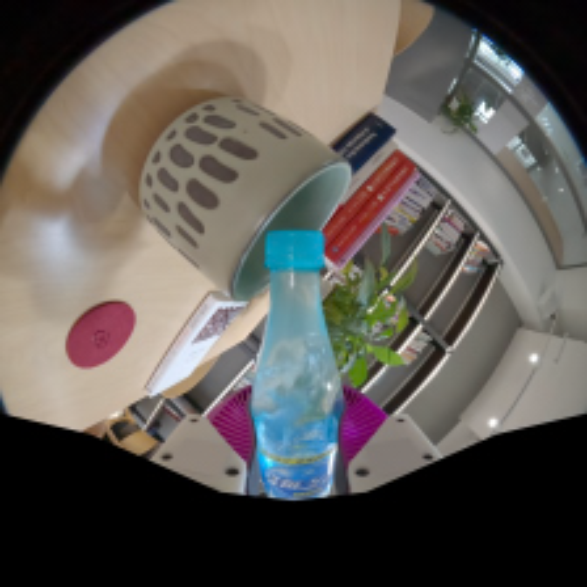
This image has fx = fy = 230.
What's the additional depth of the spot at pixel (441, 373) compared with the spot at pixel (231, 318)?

About 143 centimetres.

